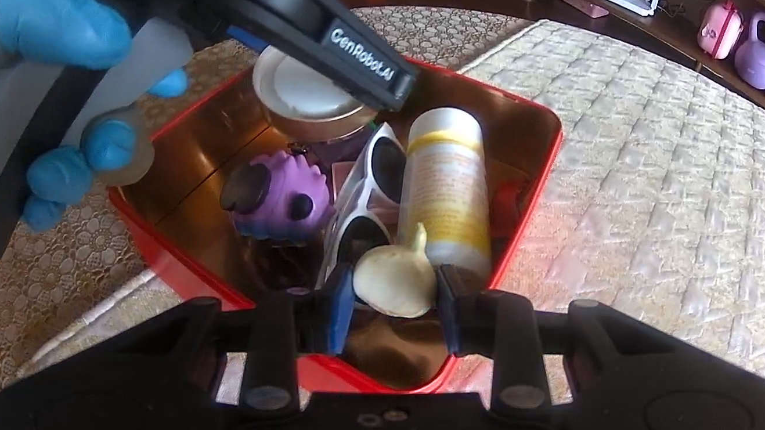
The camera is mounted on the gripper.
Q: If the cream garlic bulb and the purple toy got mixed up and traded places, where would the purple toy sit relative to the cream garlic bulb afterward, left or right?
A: Right.
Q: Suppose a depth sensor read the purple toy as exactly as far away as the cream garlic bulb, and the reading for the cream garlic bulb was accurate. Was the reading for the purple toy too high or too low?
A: Too low.
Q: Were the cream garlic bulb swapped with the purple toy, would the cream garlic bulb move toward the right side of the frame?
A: No.
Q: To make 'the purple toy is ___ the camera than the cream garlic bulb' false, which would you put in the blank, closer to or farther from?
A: Closer to.
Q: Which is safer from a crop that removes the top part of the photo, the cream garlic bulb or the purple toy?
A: The cream garlic bulb.
